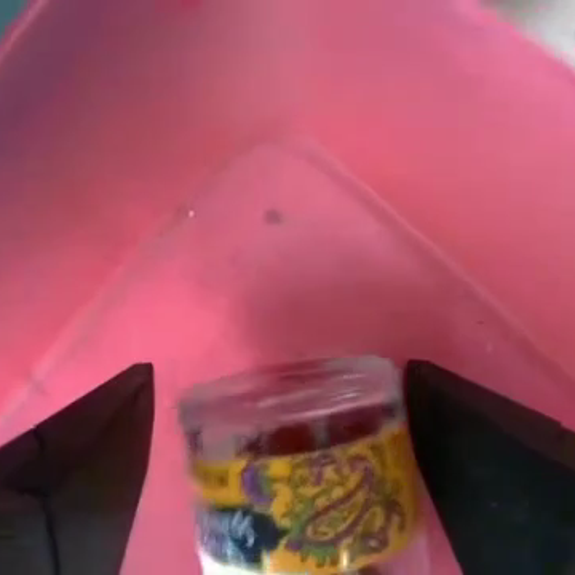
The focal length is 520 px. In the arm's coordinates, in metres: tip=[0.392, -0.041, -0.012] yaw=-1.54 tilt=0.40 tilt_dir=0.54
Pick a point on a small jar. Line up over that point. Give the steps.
Small jar: at (301, 463)
Going straight down, the gripper lands at: (280, 382)
Error right in the picture ~ 0.007 m
Error up in the picture ~ -0.008 m
Picture right, in the arm's axes = (cos(yaw), sin(yaw)) = (cos(-1.54), sin(-1.54)) = (0.031, -1.000)
Picture up, in the arm's axes = (-sin(yaw), cos(yaw)) = (1.000, 0.031)
Move = error right * picture right + error up * picture up = 0.007 * (0.031, -1.000) + (-0.008) * (1.000, 0.031) = (-0.008, -0.007) m
New position = tip + move = (0.392, -0.041) + (-0.008, -0.007) = (0.384, -0.048) m
Length of the move = sqrt((-0.008)**2 + (-0.007)**2) = 0.011 m
Lined up before the move (within 0.02 m)? 0.011 < 0.02, so yes
